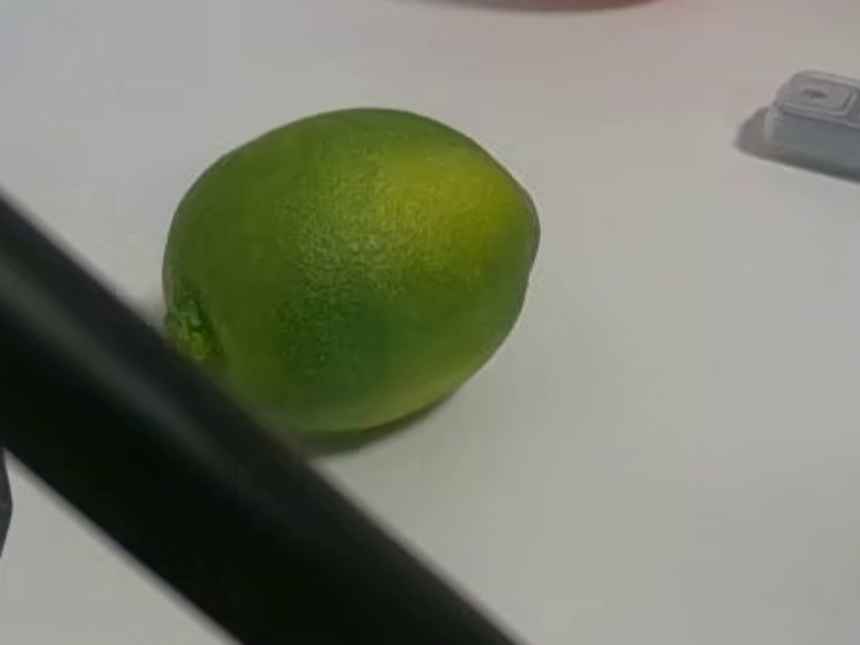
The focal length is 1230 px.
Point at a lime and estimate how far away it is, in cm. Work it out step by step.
Position in the image: (354, 229)
Endpoints: (223, 157), (475, 369)
Span in pixels = sqrt((475 - 223)**2 + (369 - 157)**2) = 329 px
Actual span ~ 6.7 cm
Distance = focal length * actual span / span in pixels = 1230 * 6.7 / 329 = 25.0 cm
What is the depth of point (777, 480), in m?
0.26
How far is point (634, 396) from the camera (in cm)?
28.5
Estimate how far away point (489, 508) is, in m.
0.26
